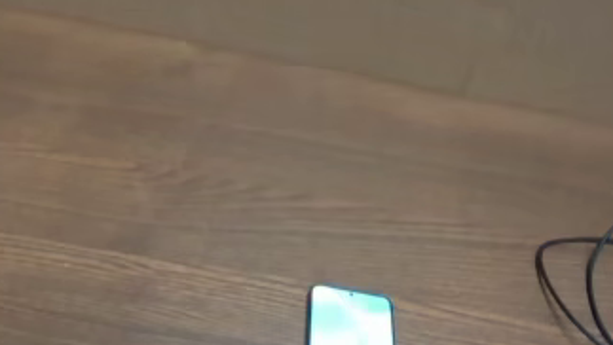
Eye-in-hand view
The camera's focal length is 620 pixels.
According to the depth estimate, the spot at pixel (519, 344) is 22 inches from the camera.
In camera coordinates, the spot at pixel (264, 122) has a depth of 29 inches.
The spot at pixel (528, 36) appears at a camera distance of 33 inches.
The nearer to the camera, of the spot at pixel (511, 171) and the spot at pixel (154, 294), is the spot at pixel (154, 294).
